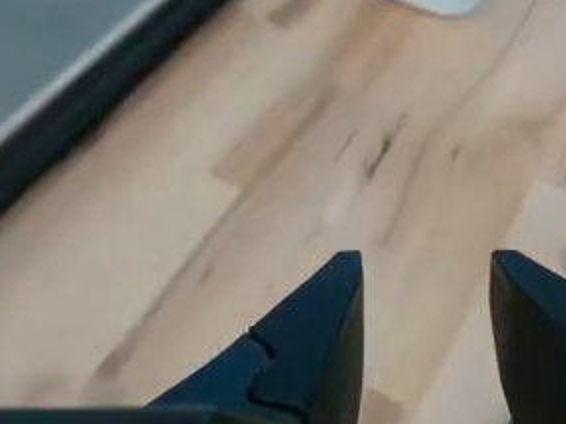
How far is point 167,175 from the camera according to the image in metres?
0.36

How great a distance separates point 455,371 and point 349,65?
7.74 inches

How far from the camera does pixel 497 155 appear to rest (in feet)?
1.16

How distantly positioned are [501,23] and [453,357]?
0.23 meters

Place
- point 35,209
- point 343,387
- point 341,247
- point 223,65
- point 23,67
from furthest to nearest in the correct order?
point 23,67 > point 223,65 > point 35,209 > point 341,247 > point 343,387

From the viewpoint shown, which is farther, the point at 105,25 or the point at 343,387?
the point at 105,25

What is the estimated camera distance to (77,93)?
14.75 inches

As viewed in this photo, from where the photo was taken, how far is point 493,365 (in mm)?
292

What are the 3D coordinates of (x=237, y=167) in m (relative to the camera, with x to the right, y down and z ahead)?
(-0.024, -0.025, 0.359)

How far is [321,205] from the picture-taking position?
13.51 inches

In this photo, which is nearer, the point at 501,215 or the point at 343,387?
the point at 343,387

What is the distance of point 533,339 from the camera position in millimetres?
83

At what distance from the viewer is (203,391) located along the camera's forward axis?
6.5 cm

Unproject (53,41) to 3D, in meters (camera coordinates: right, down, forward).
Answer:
(-0.547, -0.414, 1.613)

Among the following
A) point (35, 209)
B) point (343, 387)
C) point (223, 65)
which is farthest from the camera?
point (223, 65)

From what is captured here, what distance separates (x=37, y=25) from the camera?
164.7 centimetres

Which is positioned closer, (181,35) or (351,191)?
(351,191)

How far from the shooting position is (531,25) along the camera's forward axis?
40.6 centimetres

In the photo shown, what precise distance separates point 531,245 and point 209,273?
163mm

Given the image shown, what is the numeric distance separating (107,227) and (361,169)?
0.443 feet

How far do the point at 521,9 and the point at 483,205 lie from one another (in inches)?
6.45

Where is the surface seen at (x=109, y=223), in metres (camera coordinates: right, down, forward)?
(-0.087, 0.005, 0.345)

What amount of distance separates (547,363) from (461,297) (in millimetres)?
240
